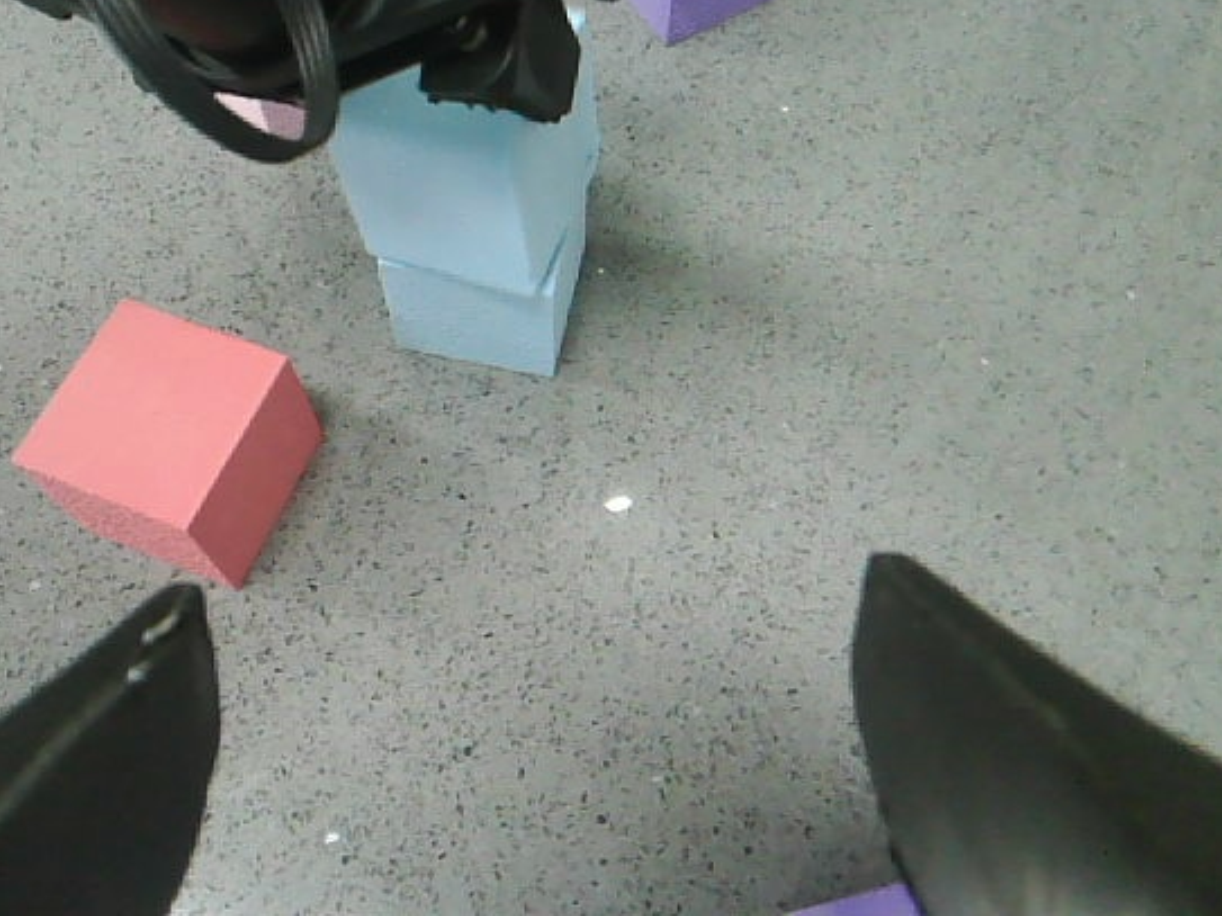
gripper aperture needed for the red cube at x=178, y=437 in millimetres? Leave out the unit.
80
